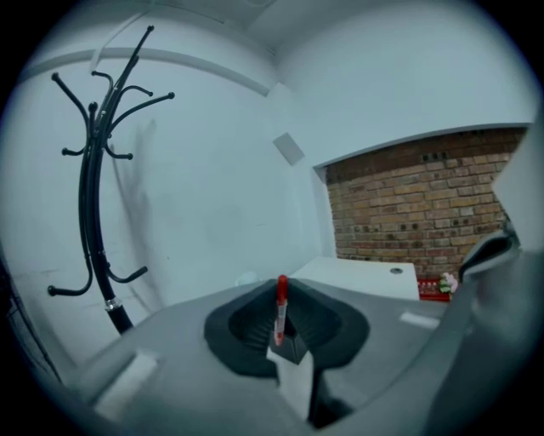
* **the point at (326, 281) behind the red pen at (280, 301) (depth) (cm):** 44
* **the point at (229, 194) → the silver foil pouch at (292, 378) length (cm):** not in frame
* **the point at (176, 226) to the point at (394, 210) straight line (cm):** 114
